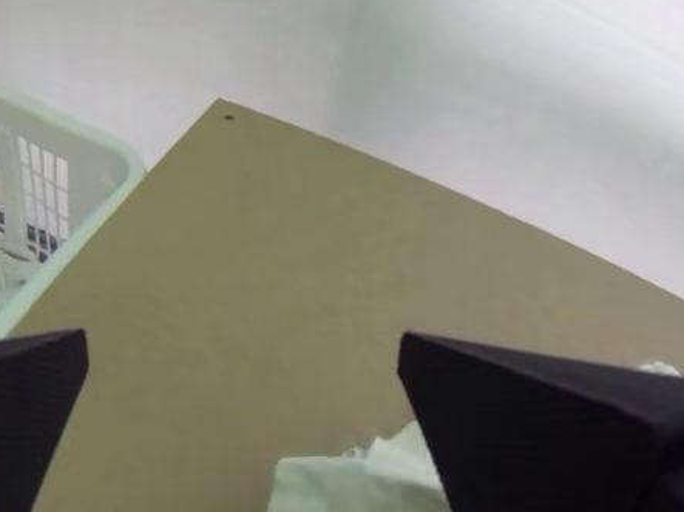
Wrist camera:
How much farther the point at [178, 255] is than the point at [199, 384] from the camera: 60mm.
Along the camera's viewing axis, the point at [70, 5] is 513mm out.
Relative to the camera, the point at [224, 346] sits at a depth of 349mm.
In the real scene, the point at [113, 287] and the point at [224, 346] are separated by 91mm, point to point.
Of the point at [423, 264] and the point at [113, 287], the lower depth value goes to the point at [113, 287].
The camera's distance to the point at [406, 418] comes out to 352mm.
